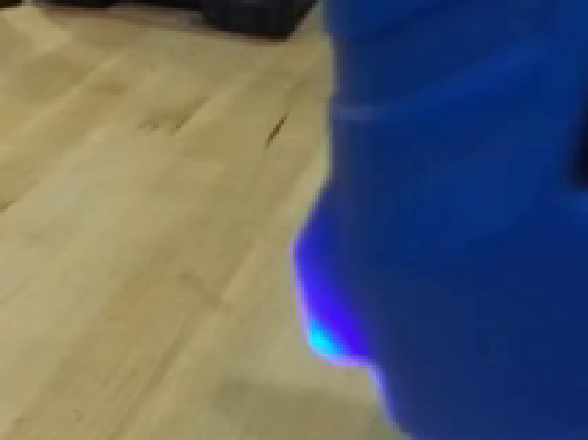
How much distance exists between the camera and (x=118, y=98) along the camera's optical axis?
2.345 feet

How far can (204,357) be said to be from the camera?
0.462 metres

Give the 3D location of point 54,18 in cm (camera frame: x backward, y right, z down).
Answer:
(-84.4, -19.1, -15.9)

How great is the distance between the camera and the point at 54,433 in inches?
16.15

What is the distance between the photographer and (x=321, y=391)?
0.448 m

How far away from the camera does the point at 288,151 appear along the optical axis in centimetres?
66.5

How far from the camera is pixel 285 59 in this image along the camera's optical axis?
80.8 centimetres

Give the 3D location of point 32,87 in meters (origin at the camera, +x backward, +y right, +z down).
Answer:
(-0.722, -0.180, -0.090)

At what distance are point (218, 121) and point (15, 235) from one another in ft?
0.636

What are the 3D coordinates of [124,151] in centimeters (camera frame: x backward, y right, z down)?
(-64.6, -10.6, -4.1)

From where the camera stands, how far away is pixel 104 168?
2.047 feet

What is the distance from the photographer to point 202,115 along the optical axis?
70.4cm

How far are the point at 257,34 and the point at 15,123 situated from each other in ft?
0.822

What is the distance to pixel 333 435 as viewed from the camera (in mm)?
421
